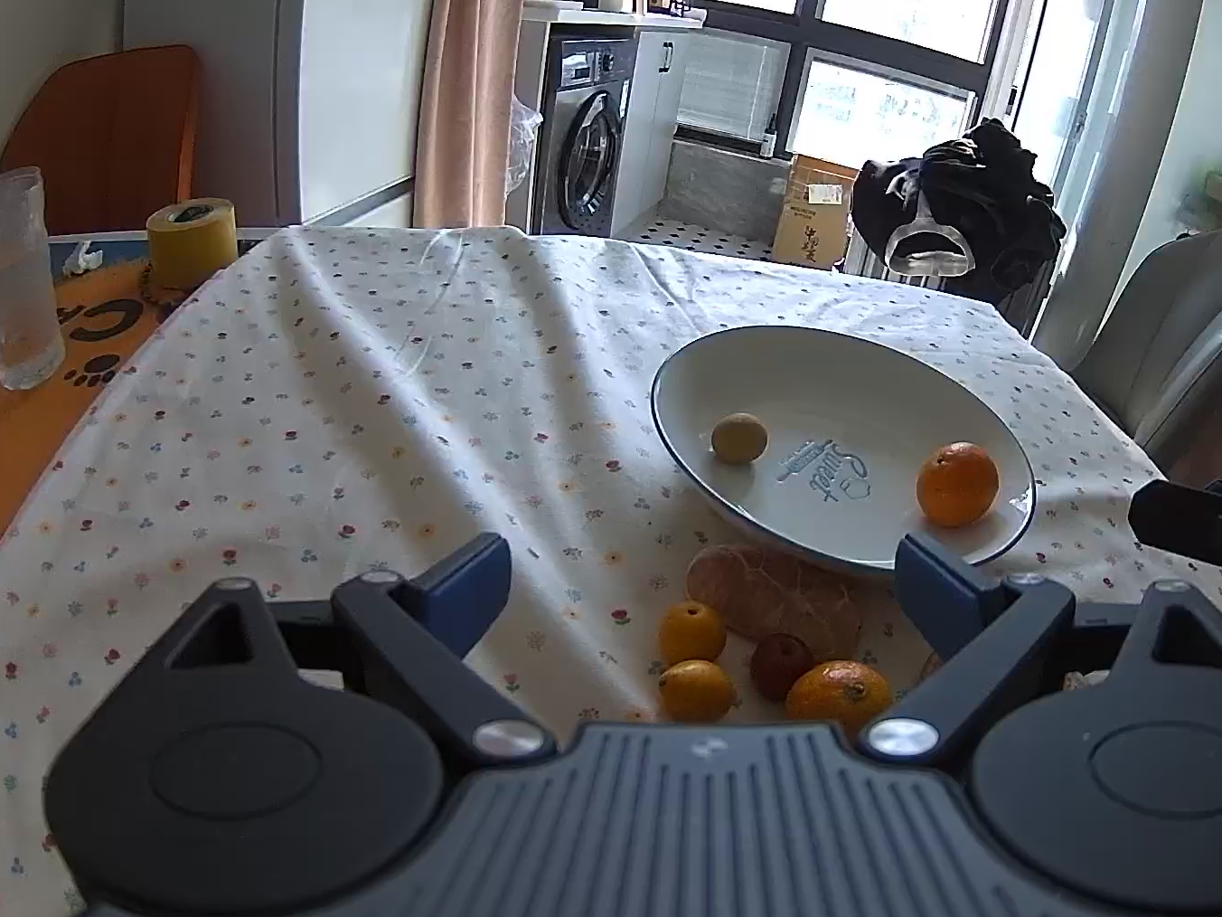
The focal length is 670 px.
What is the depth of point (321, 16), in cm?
77.9
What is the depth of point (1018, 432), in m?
0.442
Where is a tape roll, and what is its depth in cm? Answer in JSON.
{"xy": [192, 235], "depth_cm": 39.8}
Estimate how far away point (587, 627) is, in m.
0.253
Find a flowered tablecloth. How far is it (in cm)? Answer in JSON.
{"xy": [334, 411], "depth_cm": 32.7}
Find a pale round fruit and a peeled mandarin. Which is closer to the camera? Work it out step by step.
Pale round fruit: at (739, 439), depth ~ 34.5 cm
Peeled mandarin: at (776, 593), depth ~ 26.6 cm
Depths: 26.6 < 34.5
Closer to the camera: peeled mandarin
